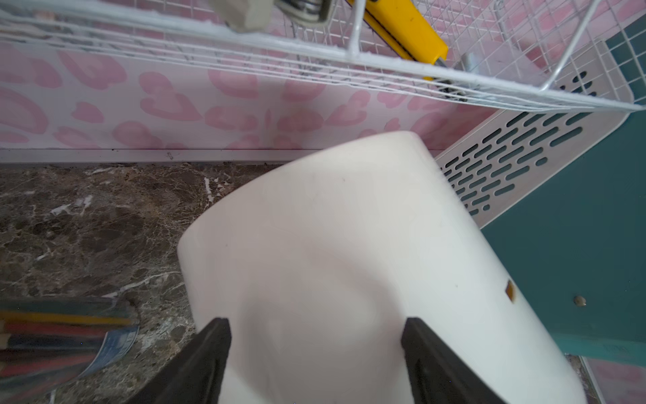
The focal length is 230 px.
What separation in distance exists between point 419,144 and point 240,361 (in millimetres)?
146

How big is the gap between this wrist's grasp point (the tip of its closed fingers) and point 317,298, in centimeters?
1.1

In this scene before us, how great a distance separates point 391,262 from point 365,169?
0.148 feet

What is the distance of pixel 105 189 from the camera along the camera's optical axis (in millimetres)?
306

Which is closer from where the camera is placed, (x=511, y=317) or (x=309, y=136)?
(x=511, y=317)

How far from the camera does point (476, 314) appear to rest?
106 mm

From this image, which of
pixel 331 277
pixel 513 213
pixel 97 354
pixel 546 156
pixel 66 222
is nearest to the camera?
pixel 331 277

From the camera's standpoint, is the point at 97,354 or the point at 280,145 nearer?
the point at 97,354

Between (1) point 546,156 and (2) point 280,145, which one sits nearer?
(1) point 546,156

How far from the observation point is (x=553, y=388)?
108mm

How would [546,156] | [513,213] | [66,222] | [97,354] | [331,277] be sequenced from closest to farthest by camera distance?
[331,277] < [97,354] < [546,156] < [513,213] < [66,222]

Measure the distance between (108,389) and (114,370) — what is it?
0.016m

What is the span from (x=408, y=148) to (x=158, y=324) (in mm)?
329

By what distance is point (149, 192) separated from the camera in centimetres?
31.9

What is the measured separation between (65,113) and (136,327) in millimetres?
243

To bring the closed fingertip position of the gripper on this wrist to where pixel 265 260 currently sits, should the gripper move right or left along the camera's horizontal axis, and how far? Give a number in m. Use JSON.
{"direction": "left", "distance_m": 0.023}

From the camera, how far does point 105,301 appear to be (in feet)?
0.753

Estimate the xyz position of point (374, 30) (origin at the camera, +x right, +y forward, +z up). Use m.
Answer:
(0.035, 0.133, 0.094)

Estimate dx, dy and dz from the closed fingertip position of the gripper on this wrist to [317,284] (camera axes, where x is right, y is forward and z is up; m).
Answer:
(0.001, 0.004, 0.016)

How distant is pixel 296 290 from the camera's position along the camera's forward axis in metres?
0.100

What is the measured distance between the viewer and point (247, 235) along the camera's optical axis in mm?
108

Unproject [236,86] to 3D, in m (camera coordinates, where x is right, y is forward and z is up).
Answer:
(-0.094, 0.265, 0.127)

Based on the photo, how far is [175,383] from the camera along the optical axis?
6.2cm

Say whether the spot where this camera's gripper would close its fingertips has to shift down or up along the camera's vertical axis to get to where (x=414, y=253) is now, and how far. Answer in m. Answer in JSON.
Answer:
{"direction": "up", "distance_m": 0.027}

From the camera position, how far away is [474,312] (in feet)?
0.349

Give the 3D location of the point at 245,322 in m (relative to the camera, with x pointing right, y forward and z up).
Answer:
(-0.032, 0.103, -0.052)

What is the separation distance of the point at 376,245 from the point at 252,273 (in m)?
0.058
